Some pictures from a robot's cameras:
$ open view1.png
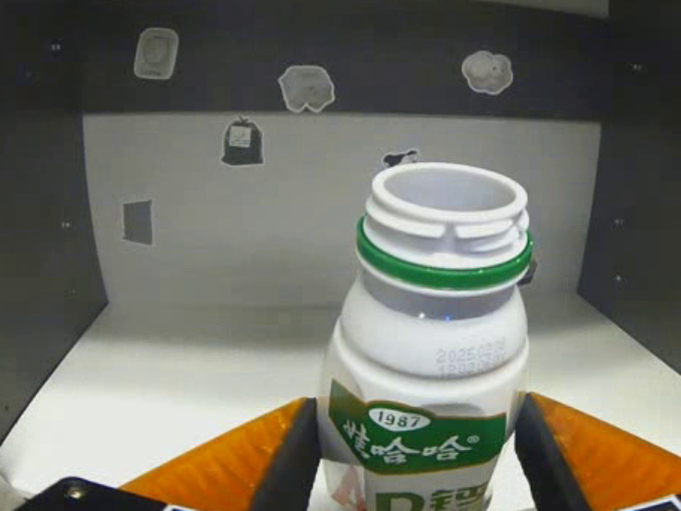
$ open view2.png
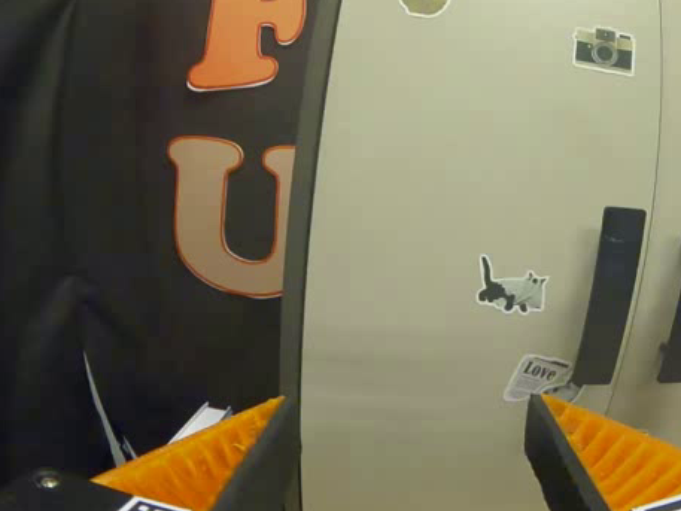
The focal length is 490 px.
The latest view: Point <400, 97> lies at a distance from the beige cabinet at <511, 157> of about nine centimetres.
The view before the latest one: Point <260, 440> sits eleven centimetres from the camera.
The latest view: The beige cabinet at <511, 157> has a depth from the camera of thirty-one centimetres.
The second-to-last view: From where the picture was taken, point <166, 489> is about nine centimetres away.
